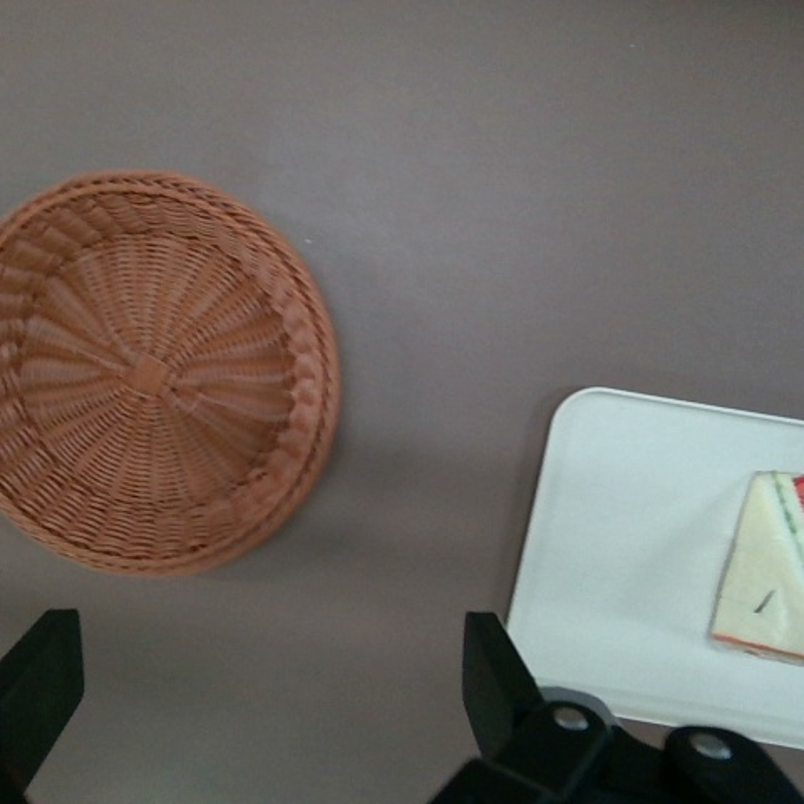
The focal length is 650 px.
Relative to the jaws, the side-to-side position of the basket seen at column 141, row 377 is 13.0 centimeters to the left.
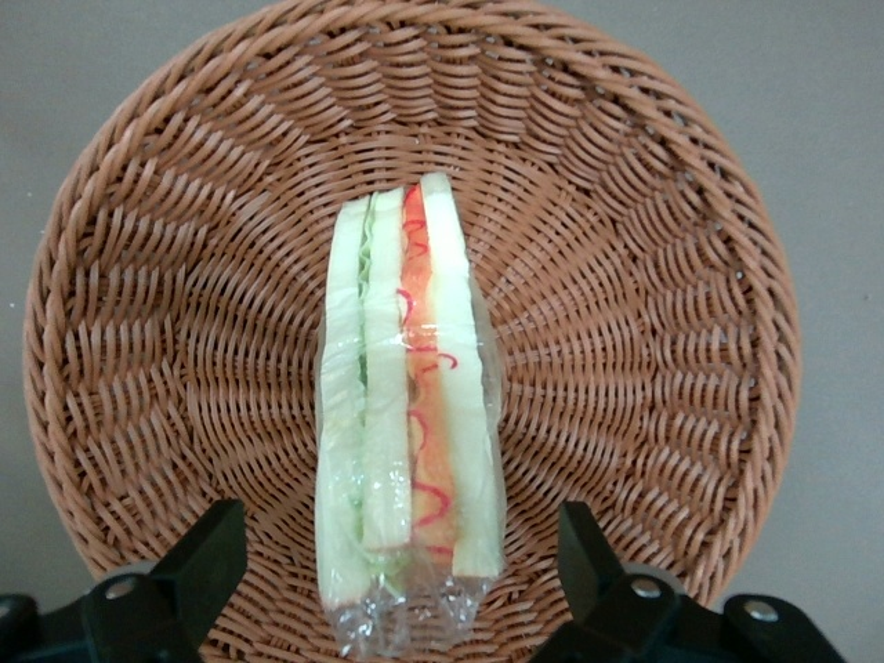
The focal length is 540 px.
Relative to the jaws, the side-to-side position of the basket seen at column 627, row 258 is 9.3 centimeters to the right.
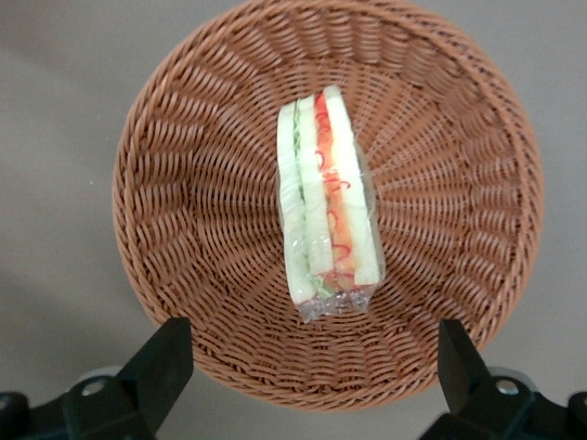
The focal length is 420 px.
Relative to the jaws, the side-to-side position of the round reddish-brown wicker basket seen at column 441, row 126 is 8.2 centimeters to the right.
